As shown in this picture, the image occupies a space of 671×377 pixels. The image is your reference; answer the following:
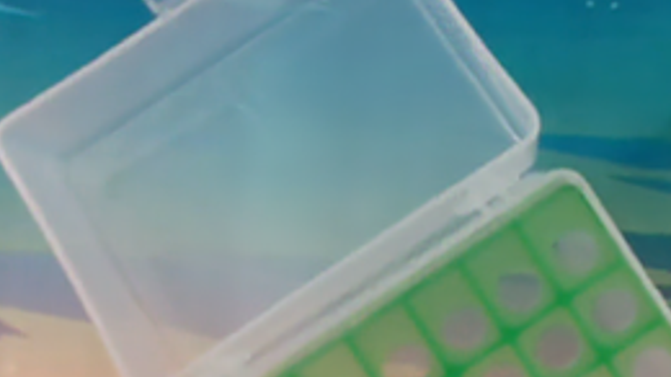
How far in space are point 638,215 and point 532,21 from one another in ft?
0.265

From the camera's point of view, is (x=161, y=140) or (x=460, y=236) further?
(x=161, y=140)

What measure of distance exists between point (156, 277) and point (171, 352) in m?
0.028

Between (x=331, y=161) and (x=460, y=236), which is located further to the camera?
(x=331, y=161)

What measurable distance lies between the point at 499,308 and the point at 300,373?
2.04 inches

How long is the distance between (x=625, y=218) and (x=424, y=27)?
10.1 cm

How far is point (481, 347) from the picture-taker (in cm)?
28.9

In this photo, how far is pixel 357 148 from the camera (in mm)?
420

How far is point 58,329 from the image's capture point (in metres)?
0.427

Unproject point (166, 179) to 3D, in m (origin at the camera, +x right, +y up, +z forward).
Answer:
(-0.060, 0.003, 0.421)

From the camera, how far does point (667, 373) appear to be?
28.9 centimetres

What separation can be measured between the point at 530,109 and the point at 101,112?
0.146 meters

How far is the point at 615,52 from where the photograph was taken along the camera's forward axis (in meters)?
0.417

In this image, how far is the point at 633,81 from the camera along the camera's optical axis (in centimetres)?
41.7

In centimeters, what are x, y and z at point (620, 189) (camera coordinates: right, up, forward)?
(10.4, -0.1, 42.0)

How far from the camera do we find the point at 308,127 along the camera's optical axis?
41.9 cm

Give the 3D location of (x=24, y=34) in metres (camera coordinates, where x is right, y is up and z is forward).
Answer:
(-0.110, 0.054, 0.419)

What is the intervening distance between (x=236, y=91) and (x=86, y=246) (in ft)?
0.251

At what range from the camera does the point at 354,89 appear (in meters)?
0.418

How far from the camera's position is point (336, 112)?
0.419 m
